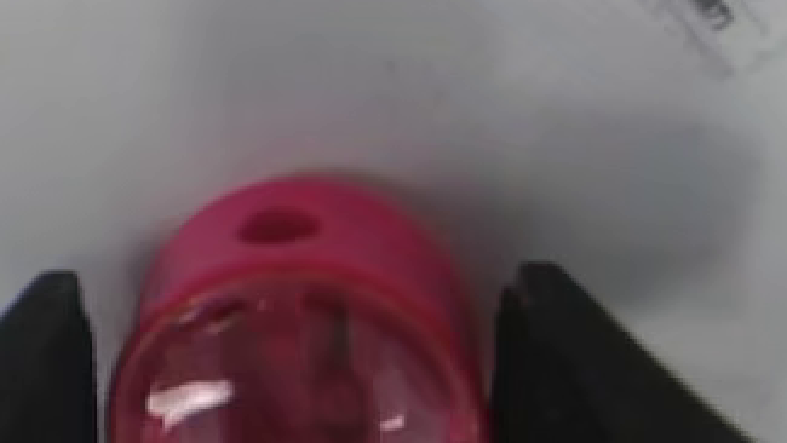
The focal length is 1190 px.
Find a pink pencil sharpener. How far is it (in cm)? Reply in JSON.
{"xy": [301, 405], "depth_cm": 11.1}
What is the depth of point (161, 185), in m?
0.12
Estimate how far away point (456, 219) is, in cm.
12.1
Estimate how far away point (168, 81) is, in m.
0.12
